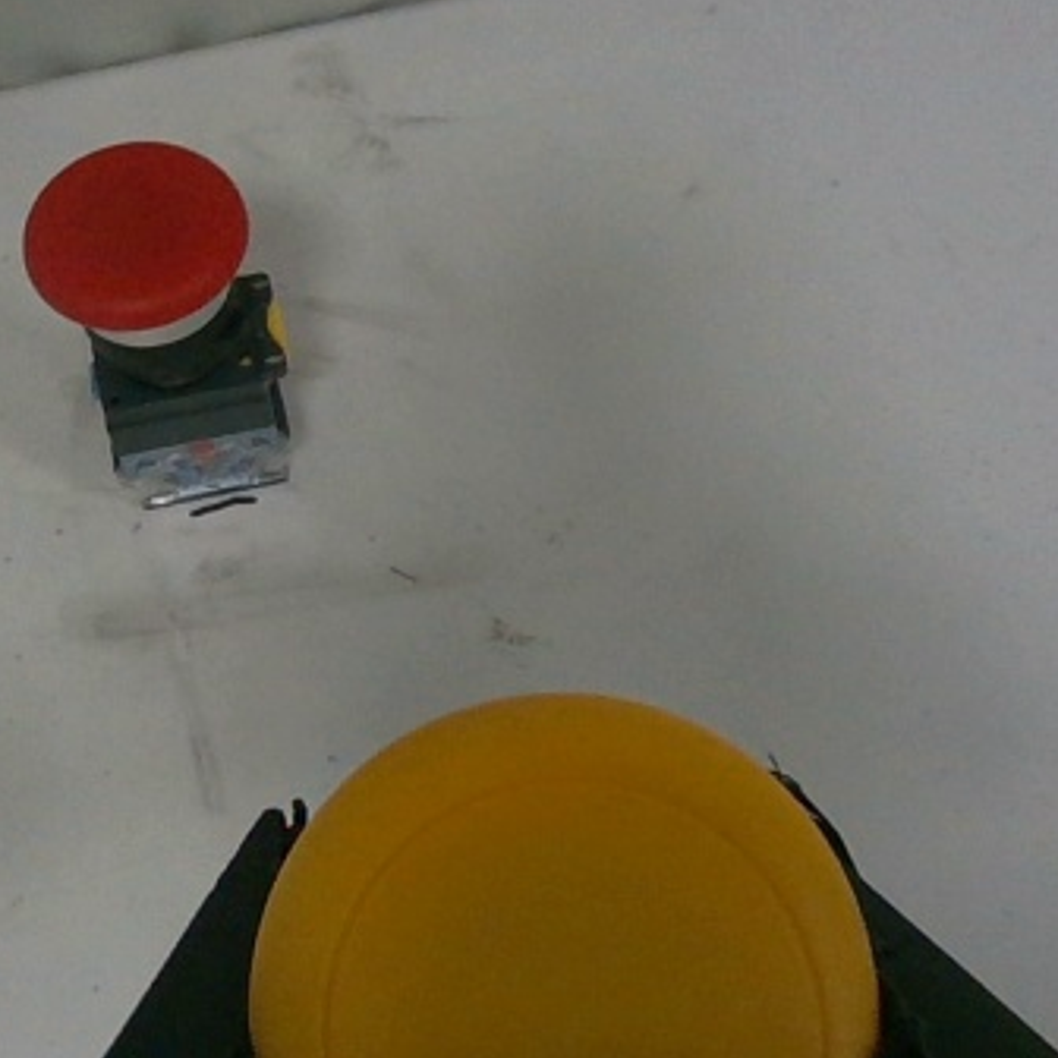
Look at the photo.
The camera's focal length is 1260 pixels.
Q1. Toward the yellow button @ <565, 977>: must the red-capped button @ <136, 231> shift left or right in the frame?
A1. Right

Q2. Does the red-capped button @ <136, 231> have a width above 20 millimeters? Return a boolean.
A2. True

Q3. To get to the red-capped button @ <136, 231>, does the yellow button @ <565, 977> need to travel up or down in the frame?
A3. Up

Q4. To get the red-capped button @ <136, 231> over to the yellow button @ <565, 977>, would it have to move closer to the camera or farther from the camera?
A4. Closer

